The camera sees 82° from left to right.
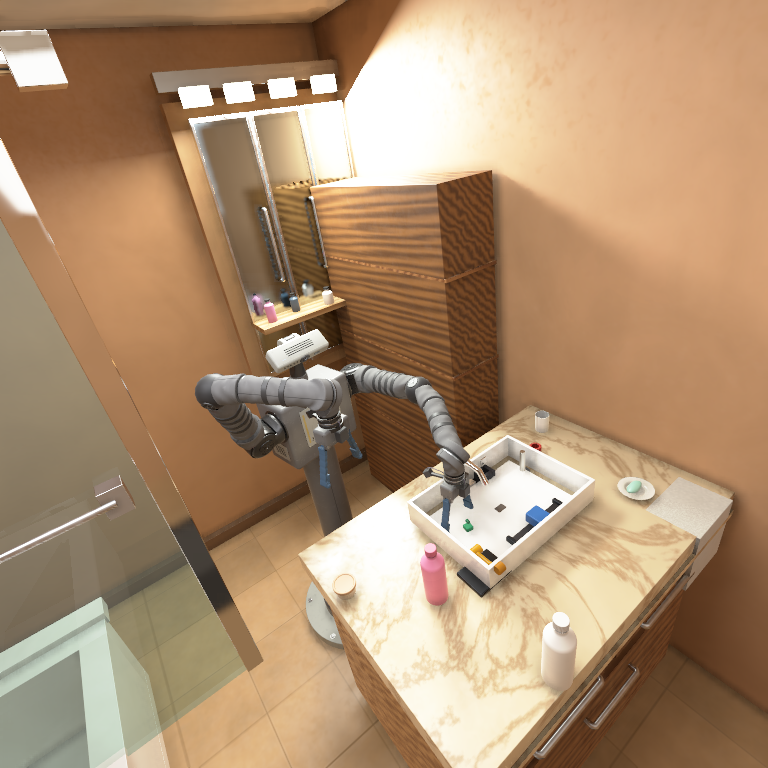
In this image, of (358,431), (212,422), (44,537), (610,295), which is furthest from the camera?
(358,431)

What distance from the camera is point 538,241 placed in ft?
5.356

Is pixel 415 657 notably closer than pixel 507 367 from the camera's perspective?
Yes

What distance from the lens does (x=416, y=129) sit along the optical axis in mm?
1897

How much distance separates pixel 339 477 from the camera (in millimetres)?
1881

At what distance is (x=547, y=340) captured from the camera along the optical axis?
178.2 centimetres

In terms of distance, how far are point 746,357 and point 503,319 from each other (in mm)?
874

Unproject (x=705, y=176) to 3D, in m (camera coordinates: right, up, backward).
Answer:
(0.838, 0.541, -1.152)

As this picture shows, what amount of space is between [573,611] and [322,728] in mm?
1297

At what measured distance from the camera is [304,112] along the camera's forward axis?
6.912 ft

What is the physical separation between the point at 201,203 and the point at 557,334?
167.7 centimetres

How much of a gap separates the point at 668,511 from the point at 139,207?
2414mm

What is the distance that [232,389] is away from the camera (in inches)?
45.32

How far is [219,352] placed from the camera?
7.978ft

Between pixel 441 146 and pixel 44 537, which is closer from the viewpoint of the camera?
pixel 44 537

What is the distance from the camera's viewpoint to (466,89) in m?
1.622

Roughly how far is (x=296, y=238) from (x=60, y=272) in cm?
150.6

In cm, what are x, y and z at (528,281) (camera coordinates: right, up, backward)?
(56.9, 40.4, -174.1)

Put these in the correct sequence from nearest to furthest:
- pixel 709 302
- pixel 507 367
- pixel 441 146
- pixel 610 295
pixel 709 302 < pixel 610 295 < pixel 441 146 < pixel 507 367

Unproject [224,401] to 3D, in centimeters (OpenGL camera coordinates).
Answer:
(-42.6, -4.7, -118.1)

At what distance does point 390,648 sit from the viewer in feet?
3.773

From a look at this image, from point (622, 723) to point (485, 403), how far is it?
134.1 centimetres
